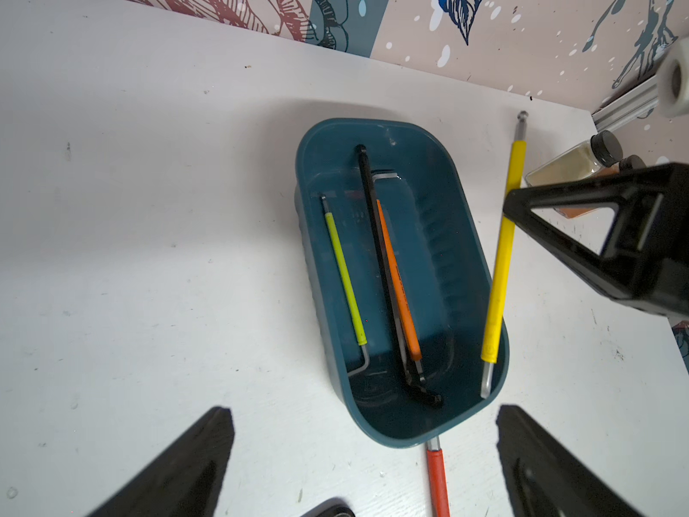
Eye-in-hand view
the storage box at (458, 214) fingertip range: 23.3 cm.
